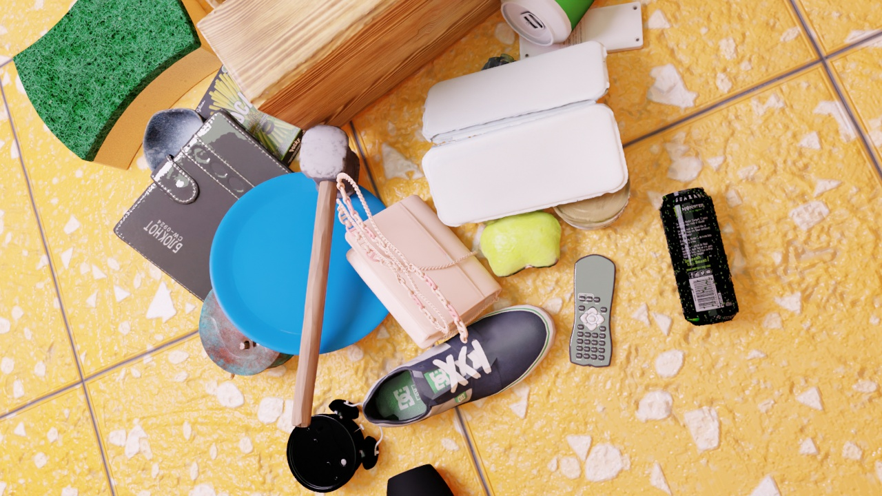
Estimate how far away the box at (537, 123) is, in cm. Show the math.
Edge pixels: (421, 162), (615, 119)
Actual size ≈ 21.1 cm
Size in pixels = √((615 − 421)² + (162 − 119)²) = 199 px
Focal length ≈ 630 px
Depth = focal length × actual size ÷ size in pixels = 630 × 21.1 ÷ 199 = 66.8 cm
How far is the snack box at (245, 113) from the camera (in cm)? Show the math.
Edge pixels: (208, 87), (295, 157)
Actual size ≈ 14.5 cm
Size in pixels = √((295 − 208)² + (157 − 87)²) = 112 px
Depth = focal length × actual size ÷ size in pixels = 630 × 14.5 ÷ 112 = 81.6 cm
